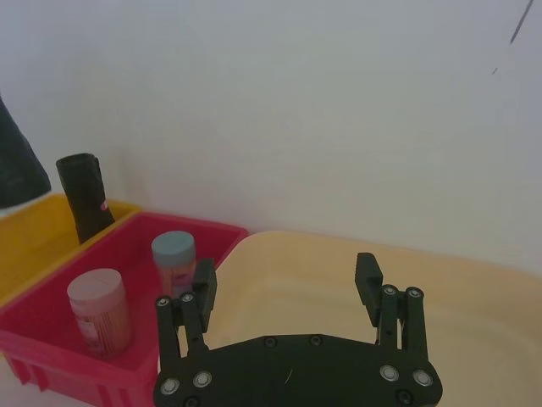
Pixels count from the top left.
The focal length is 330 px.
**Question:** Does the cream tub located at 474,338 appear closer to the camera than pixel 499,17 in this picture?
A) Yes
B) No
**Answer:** B)

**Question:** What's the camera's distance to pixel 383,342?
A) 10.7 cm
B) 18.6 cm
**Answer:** A)

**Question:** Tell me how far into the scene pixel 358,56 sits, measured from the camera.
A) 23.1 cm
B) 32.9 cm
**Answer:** B)

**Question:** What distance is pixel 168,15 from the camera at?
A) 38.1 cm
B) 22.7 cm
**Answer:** A)

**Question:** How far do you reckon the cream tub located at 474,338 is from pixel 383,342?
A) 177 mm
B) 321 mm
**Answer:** B)

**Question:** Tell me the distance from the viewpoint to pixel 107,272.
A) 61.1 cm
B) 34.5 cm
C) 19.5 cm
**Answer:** B)

